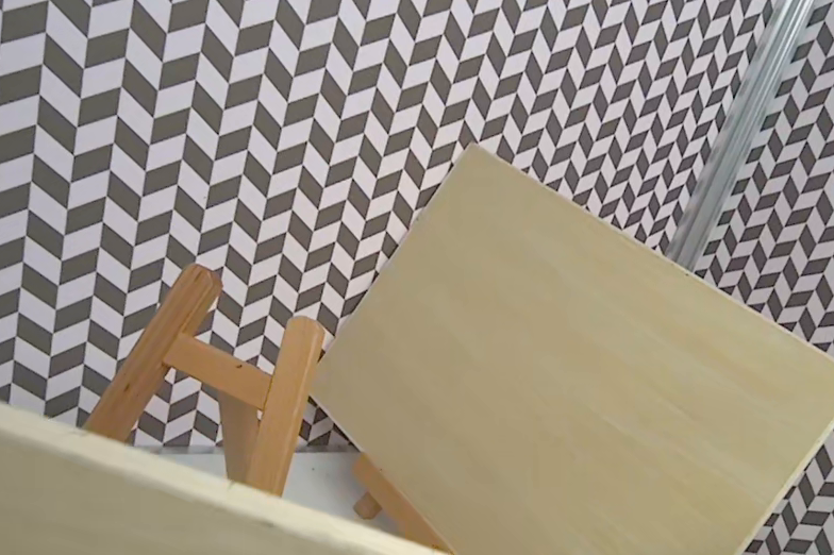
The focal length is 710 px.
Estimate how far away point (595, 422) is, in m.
0.50
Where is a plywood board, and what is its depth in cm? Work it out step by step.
Position in the image: (590, 417)
Endpoints: (372, 289), (759, 526)
Size in pixels = √((759 − 372)² + (526 − 289)²) = 454 px
Real size ≈ 34.6 cm
Depth = focal length × real size / size in pixels = 710 × 34.6 / 454 = 54.1 cm
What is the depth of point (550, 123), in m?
0.75
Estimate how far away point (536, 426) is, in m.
0.52
